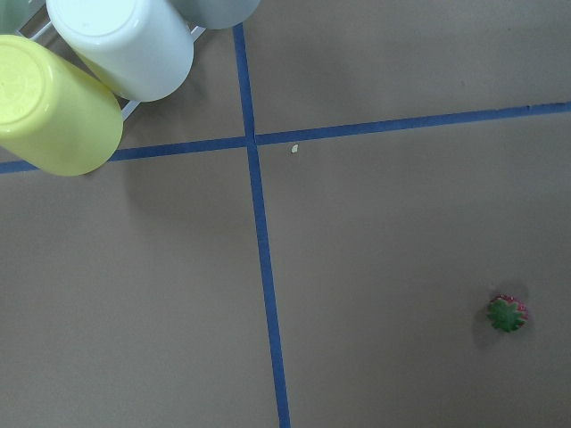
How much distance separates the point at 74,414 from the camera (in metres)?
0.36

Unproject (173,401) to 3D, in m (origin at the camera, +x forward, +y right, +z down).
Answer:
(0.367, -0.100, 0.164)

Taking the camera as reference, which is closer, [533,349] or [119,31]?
[119,31]

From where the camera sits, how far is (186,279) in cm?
37.3

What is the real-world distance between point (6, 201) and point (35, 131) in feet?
0.61

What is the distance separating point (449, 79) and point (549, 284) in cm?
21.4

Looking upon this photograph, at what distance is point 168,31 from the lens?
0.26m

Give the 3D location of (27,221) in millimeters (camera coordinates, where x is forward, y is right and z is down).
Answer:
(368, -230, 5)

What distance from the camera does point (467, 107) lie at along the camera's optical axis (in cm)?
39.1

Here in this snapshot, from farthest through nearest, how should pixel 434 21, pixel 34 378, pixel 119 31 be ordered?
pixel 434 21 > pixel 34 378 > pixel 119 31

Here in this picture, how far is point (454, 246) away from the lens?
0.39 meters

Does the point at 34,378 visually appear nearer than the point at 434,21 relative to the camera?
Yes

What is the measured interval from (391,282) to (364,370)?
0.08 m

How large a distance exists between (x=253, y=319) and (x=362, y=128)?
202mm

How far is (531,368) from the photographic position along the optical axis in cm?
38.3

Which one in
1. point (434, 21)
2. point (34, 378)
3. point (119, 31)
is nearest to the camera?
point (119, 31)

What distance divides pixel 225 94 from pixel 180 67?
9.6 cm

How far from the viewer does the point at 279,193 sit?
0.38 meters

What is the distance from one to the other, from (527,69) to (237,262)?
0.33m

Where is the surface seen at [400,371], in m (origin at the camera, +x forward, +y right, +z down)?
(0.377, 0.104, 0.141)

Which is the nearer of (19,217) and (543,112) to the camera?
(19,217)

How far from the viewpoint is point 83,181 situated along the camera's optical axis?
0.37 m

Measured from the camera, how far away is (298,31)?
1.271 feet
